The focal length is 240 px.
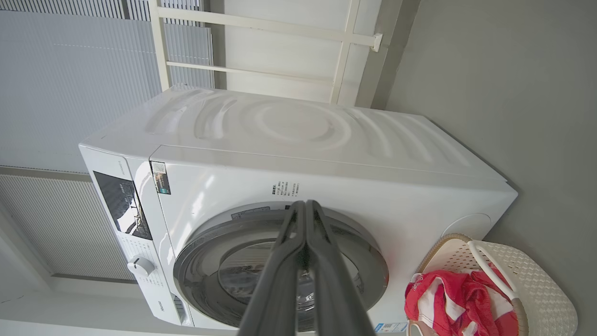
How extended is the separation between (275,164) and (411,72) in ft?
2.650

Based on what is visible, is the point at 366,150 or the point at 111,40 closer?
the point at 366,150

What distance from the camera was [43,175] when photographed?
4.248ft

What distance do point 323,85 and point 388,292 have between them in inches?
38.45

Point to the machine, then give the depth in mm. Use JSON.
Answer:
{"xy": [303, 136], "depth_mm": 547}

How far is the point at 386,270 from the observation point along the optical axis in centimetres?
47.9

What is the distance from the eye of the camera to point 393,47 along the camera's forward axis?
1055mm

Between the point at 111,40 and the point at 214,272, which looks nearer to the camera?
the point at 214,272

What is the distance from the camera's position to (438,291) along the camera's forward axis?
48.0cm

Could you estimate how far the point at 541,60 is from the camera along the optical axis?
455mm

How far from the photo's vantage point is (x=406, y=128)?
679mm

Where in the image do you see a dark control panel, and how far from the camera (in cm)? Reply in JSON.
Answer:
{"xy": [121, 202], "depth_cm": 43.6}

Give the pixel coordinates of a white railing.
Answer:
(260,26)

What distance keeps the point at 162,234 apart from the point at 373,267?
44.2cm

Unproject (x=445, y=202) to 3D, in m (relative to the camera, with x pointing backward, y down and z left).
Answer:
(-0.446, 0.066, -0.284)

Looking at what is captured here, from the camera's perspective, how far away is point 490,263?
1.360 ft

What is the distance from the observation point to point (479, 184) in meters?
0.470

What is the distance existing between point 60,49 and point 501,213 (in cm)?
169.3

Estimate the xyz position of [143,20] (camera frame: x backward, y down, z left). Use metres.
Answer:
(-1.002, -0.613, 0.649)

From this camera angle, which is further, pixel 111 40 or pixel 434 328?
pixel 111 40
